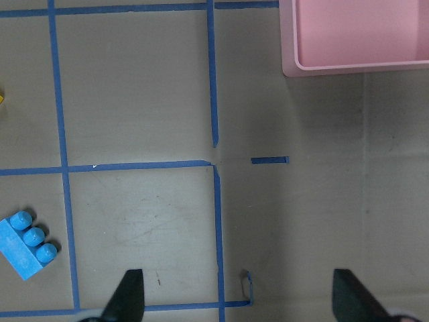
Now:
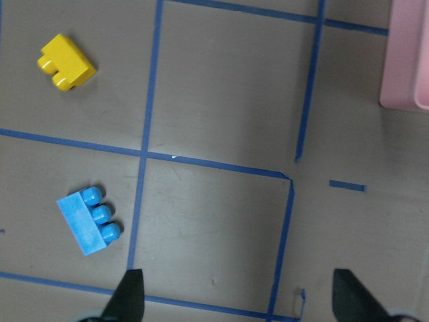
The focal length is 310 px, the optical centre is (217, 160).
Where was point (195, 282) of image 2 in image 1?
hidden
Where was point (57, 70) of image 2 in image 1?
out of view
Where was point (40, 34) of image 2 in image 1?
out of view
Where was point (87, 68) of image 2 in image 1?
out of view
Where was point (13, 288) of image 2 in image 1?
out of view
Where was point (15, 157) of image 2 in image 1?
out of view
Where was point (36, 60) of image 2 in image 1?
out of view
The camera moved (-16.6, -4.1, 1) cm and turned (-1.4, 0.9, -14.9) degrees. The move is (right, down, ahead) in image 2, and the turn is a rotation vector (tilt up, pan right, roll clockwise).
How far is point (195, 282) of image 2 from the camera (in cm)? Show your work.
In image 1: hidden, so can't triangulate
Depth by eye ≈ 50.5 cm
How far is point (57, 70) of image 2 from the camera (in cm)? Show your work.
In image 1: out of view, so can't triangulate
Depth by eye ≈ 45.2 cm
